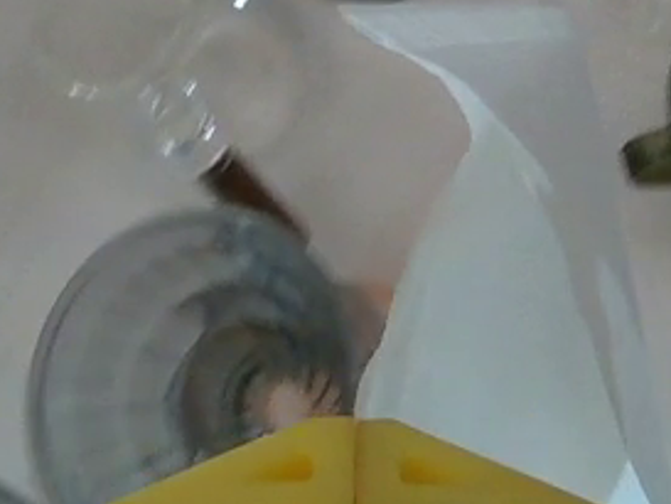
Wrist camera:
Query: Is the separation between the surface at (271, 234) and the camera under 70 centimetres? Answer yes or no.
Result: yes
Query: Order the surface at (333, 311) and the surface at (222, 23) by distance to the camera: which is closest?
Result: I'd say the surface at (333, 311).
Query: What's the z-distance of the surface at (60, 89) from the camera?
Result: The surface at (60, 89) sits about 53.0 centimetres away.
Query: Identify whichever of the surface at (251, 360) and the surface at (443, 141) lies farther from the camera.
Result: It would be the surface at (443, 141).
